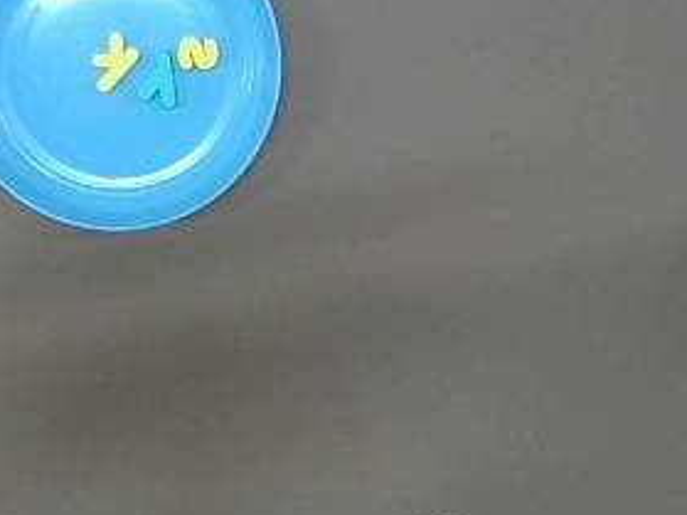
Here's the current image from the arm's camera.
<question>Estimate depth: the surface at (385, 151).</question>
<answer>roughly 61.1 centimetres</answer>
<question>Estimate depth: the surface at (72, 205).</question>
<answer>roughly 57.0 centimetres</answer>
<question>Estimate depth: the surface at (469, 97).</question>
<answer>roughly 61.1 centimetres</answer>
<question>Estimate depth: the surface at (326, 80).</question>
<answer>roughly 59.3 centimetres</answer>
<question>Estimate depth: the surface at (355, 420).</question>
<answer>roughly 65.5 centimetres</answer>
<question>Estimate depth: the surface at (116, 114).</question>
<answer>roughly 56.9 centimetres</answer>
